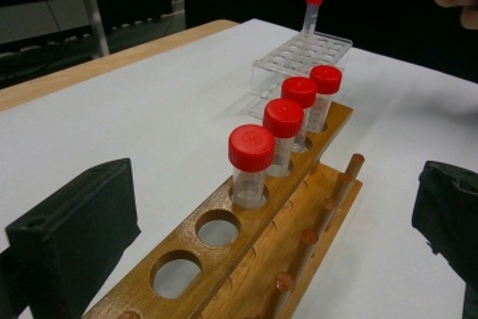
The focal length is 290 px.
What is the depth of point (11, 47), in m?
1.754
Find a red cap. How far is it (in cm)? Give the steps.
Location: (251, 138)
Edge pixels: (251, 125), (251, 172)
Span in pixels = 172 - 125 = 47 px
True span: about 2.2 cm
Distance from the camera = focal length * true span / span in pixels = 290 * 2.2 / 47 = 13.6 cm
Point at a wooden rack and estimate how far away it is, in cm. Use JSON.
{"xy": [250, 283], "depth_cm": 19.7}
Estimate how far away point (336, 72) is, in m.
0.187
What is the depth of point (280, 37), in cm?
61.5
